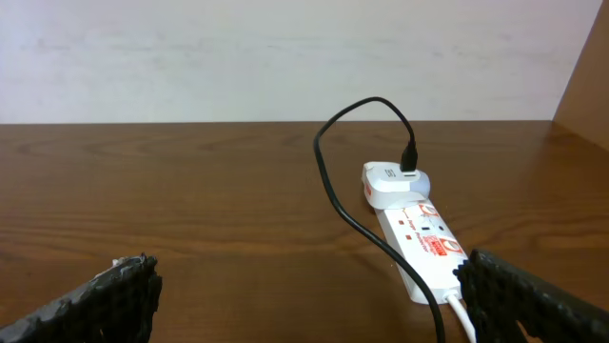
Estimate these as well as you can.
How far must the fingertips go to be at the white adapter at (395, 180)?
[a] 26.8 centimetres
[b] 17.2 centimetres
a
